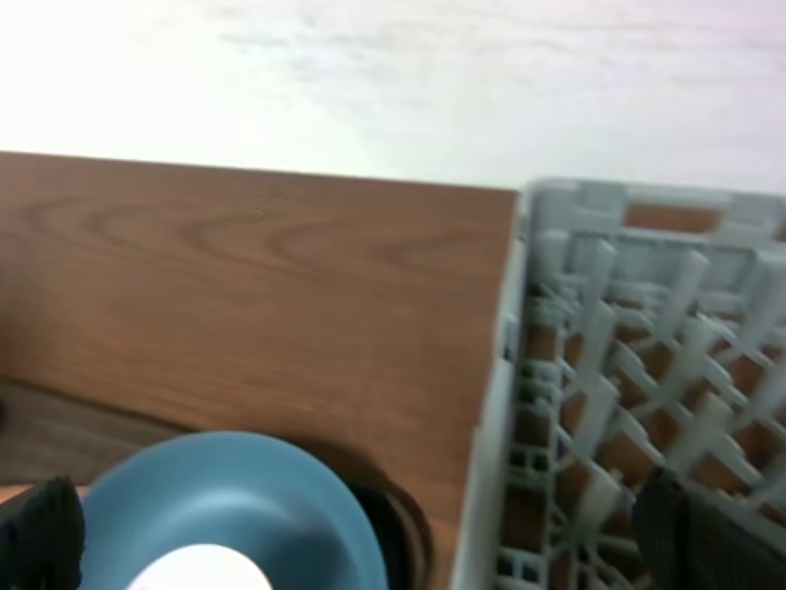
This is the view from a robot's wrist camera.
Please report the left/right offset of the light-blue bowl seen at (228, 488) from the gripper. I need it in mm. 78 mm left
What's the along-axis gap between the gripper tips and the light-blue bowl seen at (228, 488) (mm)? 209 mm
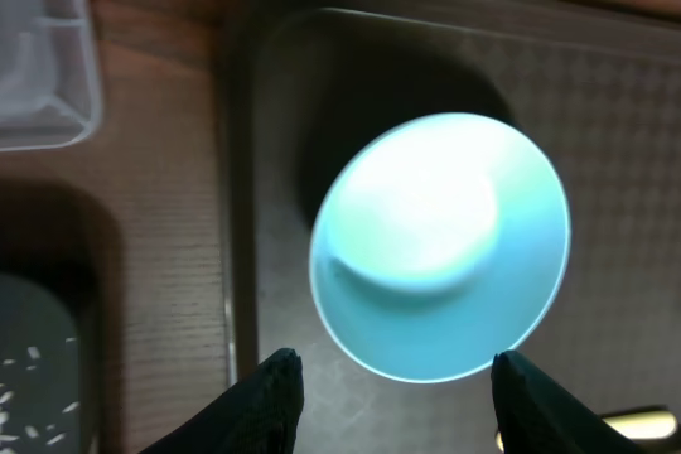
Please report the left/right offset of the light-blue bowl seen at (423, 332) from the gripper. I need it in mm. 14 mm right
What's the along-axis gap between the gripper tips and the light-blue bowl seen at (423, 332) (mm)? 94 mm
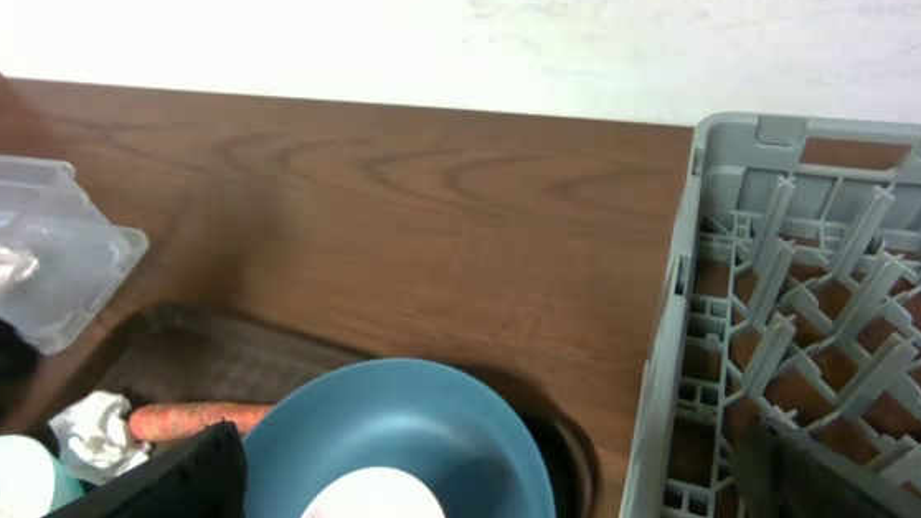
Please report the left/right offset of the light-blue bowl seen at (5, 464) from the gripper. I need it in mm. 309 mm left
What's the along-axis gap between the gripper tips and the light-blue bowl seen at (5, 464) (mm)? 185 mm
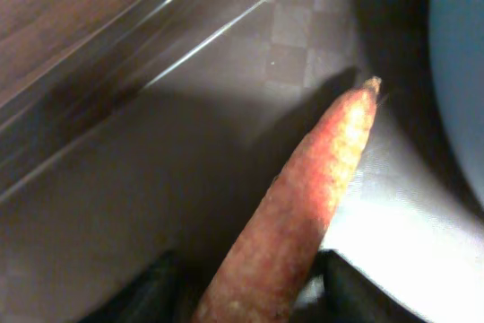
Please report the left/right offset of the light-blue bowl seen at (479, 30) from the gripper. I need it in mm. 46 mm right
